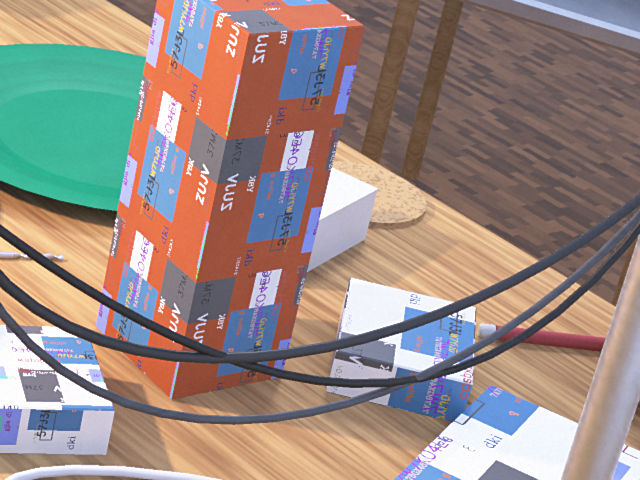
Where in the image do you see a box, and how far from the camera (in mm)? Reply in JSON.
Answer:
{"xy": [227, 179], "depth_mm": 972}

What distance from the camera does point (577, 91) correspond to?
358.3cm

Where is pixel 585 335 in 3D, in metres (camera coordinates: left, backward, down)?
(-0.156, -1.170, 0.056)

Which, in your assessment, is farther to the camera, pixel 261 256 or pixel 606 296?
pixel 606 296

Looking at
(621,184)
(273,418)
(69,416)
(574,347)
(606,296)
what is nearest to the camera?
(273,418)

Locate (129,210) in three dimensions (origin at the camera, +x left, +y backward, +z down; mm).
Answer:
(99, -1034, -15)

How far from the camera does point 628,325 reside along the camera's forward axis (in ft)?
2.648

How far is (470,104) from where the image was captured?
11.209 ft

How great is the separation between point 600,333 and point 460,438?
19.2 cm

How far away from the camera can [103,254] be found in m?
1.149

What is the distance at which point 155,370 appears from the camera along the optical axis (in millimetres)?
1033

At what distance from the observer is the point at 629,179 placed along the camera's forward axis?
10.736 ft

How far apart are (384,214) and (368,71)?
220.1 cm

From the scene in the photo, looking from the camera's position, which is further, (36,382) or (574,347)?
(574,347)

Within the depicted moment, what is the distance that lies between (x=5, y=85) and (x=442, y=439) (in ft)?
1.444

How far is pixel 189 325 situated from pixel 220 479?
86 mm

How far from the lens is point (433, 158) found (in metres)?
3.176

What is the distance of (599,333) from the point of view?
119.5 centimetres
